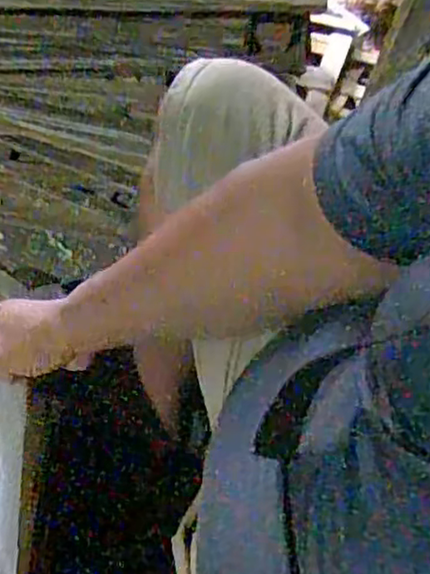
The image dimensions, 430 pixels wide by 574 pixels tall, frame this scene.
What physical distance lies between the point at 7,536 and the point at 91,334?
0.649 ft

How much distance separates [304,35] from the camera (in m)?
1.026

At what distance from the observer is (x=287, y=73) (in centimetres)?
102.4

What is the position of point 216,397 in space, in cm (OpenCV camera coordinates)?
(-0.2, 8.9, 55.6)

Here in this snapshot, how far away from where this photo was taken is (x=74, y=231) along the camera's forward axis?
3.337ft

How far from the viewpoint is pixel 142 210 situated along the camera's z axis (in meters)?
0.998

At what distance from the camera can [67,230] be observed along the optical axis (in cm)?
101.5

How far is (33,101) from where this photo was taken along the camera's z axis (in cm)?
88.8

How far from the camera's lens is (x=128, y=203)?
3.251ft

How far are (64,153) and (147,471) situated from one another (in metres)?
0.523

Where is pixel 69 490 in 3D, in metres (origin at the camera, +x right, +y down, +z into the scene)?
(-0.129, 0.176, 0.574)

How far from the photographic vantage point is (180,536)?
49.3cm

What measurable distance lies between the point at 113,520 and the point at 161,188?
510 millimetres

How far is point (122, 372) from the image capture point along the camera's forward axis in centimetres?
56.9

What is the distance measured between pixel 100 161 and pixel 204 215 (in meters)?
0.468

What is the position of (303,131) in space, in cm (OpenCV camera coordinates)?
(7.1, -13.2, 57.5)
